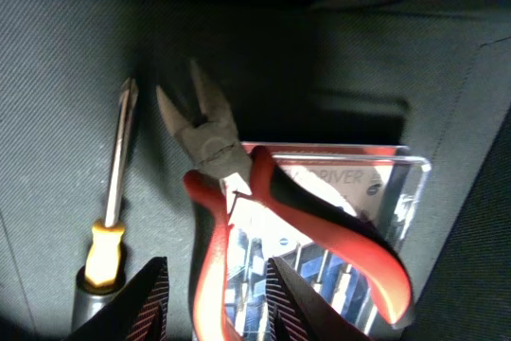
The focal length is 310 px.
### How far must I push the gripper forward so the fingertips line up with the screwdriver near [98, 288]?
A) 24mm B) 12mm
B) 12mm

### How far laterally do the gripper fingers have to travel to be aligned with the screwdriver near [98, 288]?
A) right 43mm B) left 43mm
B) left 43mm

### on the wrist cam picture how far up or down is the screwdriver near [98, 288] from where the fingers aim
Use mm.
Down 15mm

